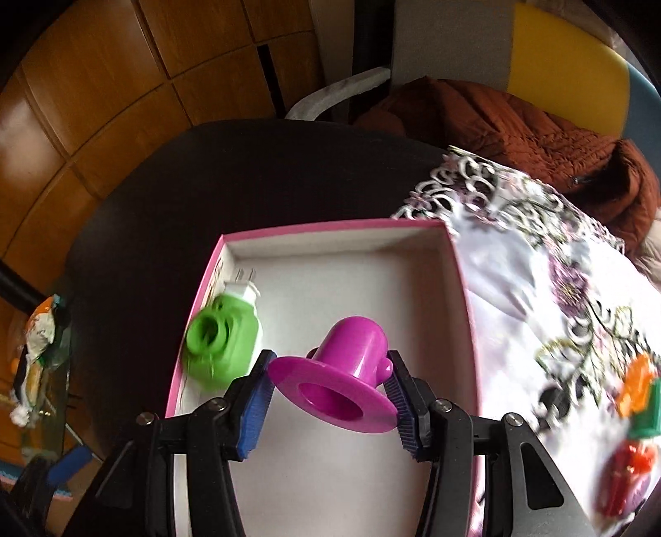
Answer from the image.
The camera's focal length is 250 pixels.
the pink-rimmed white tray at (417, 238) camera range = 18.1 centimeters
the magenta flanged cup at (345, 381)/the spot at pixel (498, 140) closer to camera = the magenta flanged cup at (345, 381)
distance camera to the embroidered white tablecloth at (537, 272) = 16.5 centimeters
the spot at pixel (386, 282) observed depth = 18.4 centimeters
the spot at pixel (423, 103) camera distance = 45.1 centimeters
